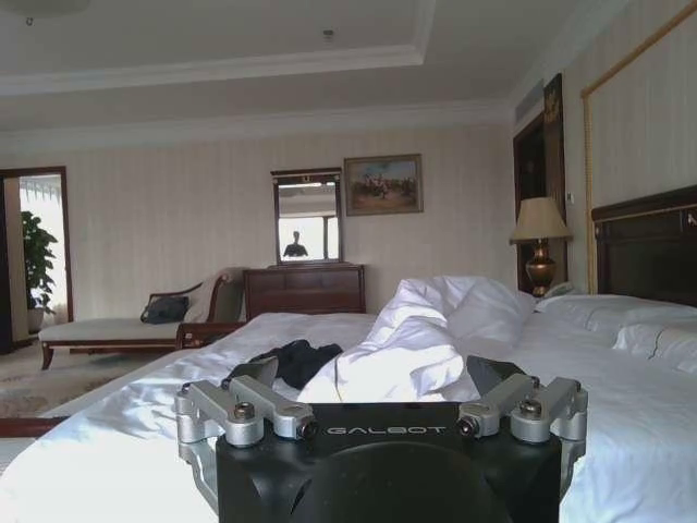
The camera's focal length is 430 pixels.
Depth estimate for the spot at pixel x=504, y=232, please. Use feet. A rough figure will do.

14 feet

Depth estimate for the spot at pixel x=22, y=324, please. Use feet. A rough figure will do.

17 feet

Depth estimate for the spot at pixel x=260, y=24, please. Use feet. A rough figure will do.

10 feet

